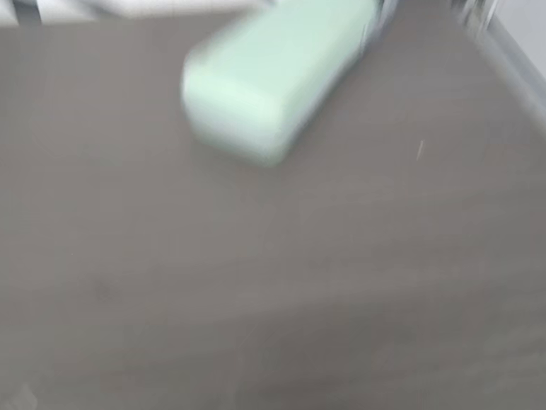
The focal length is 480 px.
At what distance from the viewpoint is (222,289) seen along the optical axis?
25.0 cm

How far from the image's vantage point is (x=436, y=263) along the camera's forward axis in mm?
270

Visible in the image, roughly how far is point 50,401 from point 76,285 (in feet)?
0.186

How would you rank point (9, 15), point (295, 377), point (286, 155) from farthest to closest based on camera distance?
point (9, 15), point (286, 155), point (295, 377)

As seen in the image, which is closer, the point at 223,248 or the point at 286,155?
the point at 223,248

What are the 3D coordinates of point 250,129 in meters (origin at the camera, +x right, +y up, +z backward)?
(-0.015, 0.042, -0.282)

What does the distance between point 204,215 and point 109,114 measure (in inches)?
4.35

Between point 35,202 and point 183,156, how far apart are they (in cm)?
9.2

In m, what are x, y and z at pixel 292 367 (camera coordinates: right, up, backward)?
(0.008, -0.073, -0.226)

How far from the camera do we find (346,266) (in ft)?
0.864

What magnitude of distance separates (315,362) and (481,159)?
7.16 inches

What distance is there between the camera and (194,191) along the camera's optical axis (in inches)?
11.41

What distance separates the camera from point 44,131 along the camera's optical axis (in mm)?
315

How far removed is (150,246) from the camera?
0.865 ft

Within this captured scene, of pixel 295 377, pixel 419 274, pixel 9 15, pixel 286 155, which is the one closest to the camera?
pixel 295 377

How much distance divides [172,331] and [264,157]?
0.115m

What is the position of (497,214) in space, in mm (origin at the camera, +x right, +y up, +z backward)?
(135, -6, -296)

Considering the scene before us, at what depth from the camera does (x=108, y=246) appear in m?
0.262

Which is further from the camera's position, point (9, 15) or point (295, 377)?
point (9, 15)

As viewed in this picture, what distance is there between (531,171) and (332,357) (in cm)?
18.9

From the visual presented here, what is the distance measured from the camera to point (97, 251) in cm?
25.9

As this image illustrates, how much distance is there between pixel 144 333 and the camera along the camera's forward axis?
23.2 centimetres

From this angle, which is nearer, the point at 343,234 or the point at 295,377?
the point at 295,377
